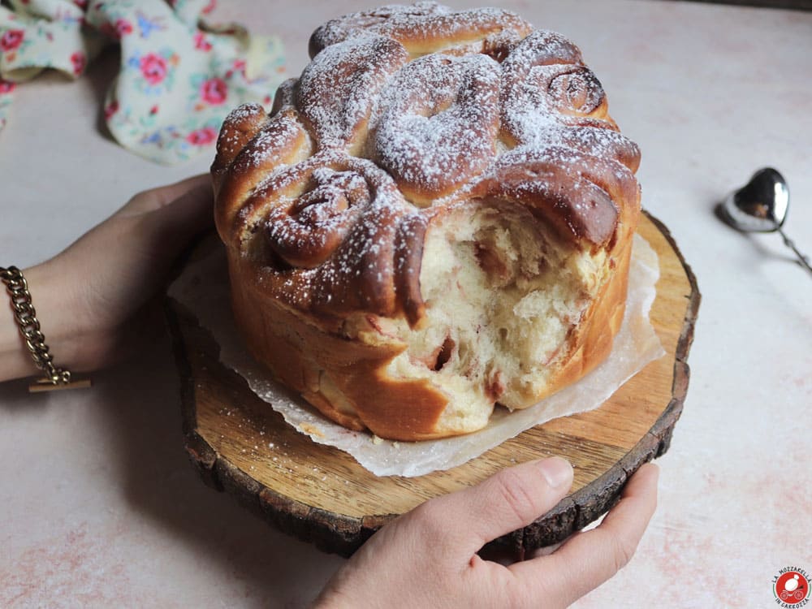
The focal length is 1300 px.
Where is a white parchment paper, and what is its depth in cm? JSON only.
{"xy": [449, 450], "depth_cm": 60.3}
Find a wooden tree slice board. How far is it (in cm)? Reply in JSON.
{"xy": [369, 498], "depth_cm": 58.2}
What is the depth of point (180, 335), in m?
0.653
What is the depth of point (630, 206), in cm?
58.8
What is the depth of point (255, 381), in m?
0.629
